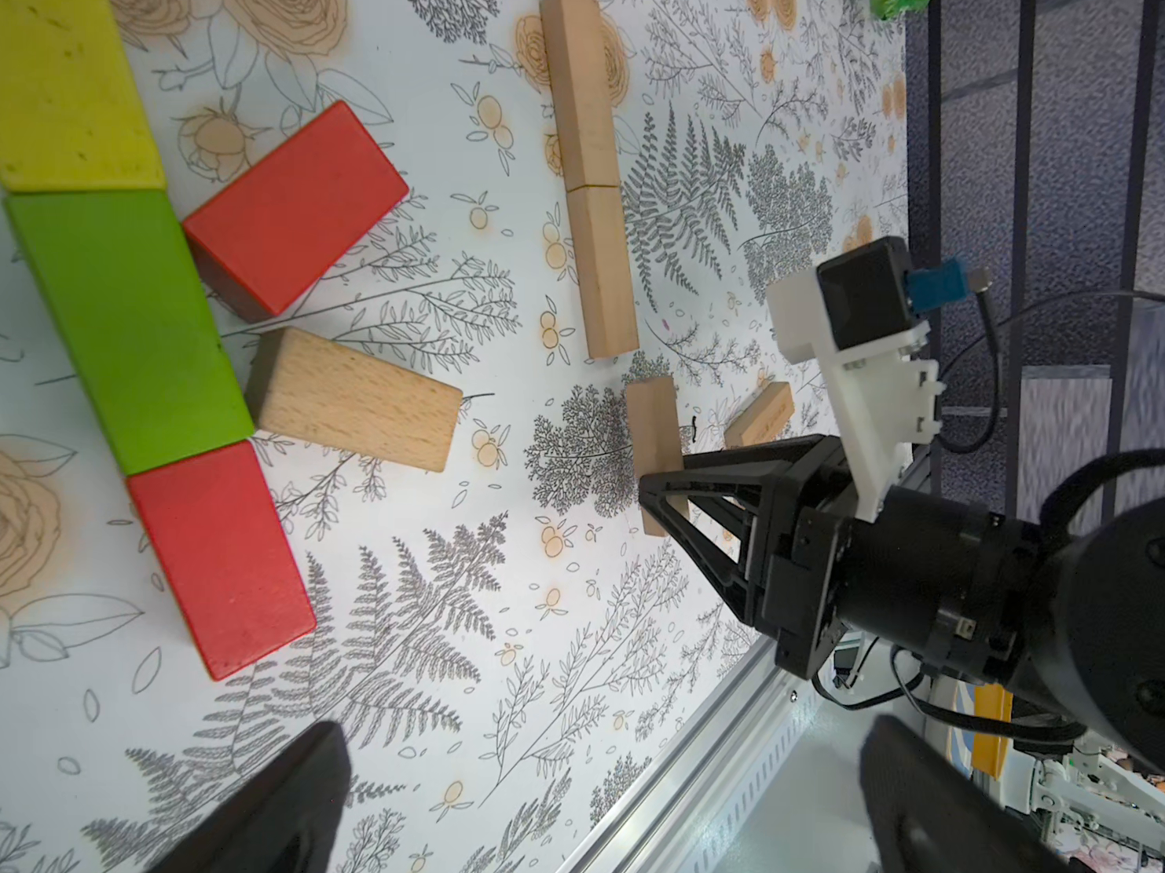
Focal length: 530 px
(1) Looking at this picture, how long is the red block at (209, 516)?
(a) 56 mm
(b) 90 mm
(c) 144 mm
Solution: a
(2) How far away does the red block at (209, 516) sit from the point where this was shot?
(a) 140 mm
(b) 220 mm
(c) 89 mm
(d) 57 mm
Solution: a
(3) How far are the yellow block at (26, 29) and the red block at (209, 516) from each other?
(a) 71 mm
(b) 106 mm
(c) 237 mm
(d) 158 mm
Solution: b
